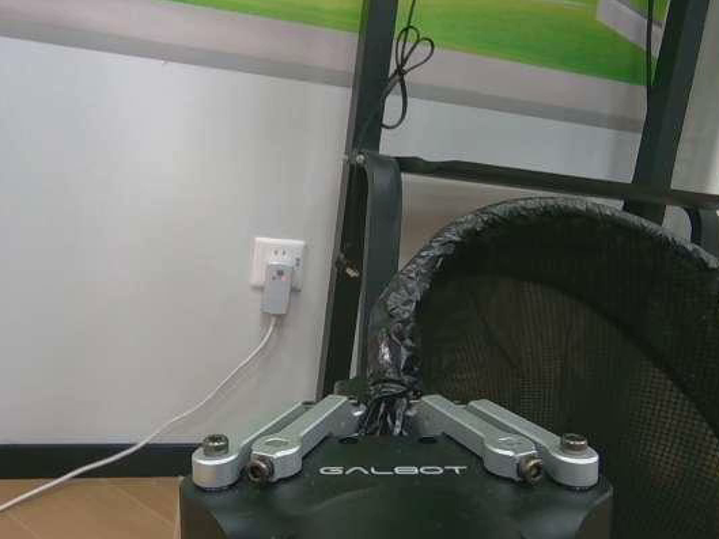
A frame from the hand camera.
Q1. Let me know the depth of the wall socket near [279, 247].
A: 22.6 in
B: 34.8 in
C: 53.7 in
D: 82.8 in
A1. B

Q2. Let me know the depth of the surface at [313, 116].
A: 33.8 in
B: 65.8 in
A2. A

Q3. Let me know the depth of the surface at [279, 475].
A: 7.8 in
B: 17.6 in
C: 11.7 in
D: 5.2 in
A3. D

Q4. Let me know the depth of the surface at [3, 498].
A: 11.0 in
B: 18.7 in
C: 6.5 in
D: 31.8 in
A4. D

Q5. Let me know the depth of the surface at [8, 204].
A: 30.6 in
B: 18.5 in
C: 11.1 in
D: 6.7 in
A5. A

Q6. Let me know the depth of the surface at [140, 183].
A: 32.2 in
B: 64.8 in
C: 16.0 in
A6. A

